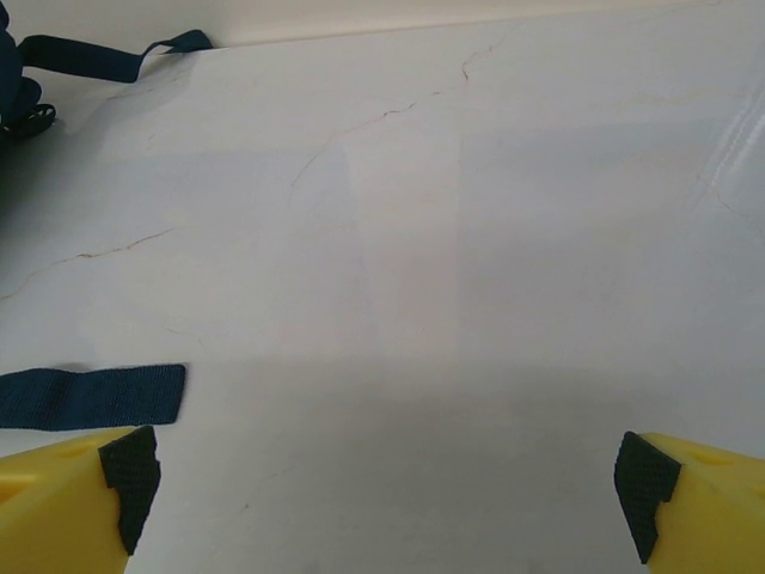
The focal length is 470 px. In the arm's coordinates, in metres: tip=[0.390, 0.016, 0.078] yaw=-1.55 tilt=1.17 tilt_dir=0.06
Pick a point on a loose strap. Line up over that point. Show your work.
Loose strap: pixel (90, 396)
Spot straight below the gripper: (405, 532)
Error right in the picture ≈ -0.124 m
Error up in the picture ≈ 0.051 m
Picture right, in the arm's axes = (cos(yaw), sin(yaw)) = (cos(-1.55), sin(-1.55)) = (0.021, -1.000)
Picture up, in the arm's axes = (-sin(yaw), cos(yaw)) = (1.000, 0.021)
Move = error right · picture right + error up · picture up = -0.124 · (0.021, -1.000) + 0.051 · (1.000, 0.021) = (0.048, 0.125) m
New position = tip + move = (0.390, 0.016) + (0.048, 0.125) = (0.438, 0.141) m
Distance to move = √(0.048² + 0.125²) = 0.134 m
Lined up before the move (within 0.02 m)? 0.134 ≥ 0.02, so no
